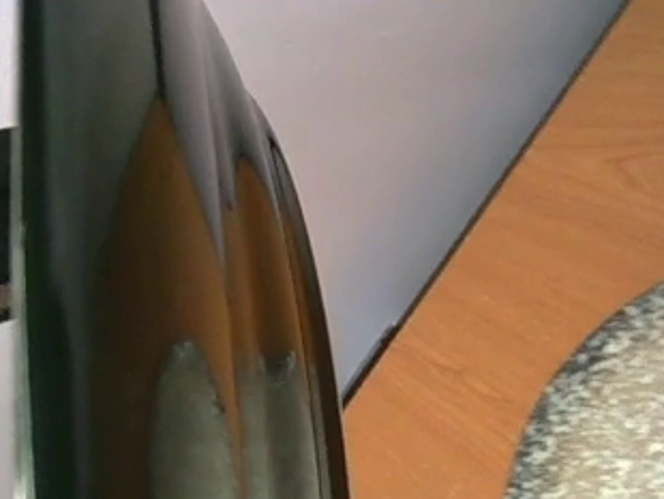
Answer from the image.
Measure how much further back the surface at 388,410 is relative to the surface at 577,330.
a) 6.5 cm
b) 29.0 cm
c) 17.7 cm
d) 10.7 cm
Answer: d) 10.7 cm
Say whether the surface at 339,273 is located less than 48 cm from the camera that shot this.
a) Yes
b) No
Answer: b) No
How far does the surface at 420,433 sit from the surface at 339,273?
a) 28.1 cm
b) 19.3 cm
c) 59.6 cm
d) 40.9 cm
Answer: b) 19.3 cm
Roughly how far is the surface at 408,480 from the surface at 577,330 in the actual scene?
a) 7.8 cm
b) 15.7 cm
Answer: b) 15.7 cm
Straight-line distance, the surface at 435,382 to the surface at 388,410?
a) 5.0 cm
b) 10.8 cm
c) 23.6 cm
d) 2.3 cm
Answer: a) 5.0 cm
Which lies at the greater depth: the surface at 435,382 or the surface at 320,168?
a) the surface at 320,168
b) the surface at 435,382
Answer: a) the surface at 320,168
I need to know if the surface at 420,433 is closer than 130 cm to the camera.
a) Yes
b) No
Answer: a) Yes
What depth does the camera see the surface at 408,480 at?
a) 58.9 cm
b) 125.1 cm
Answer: a) 58.9 cm
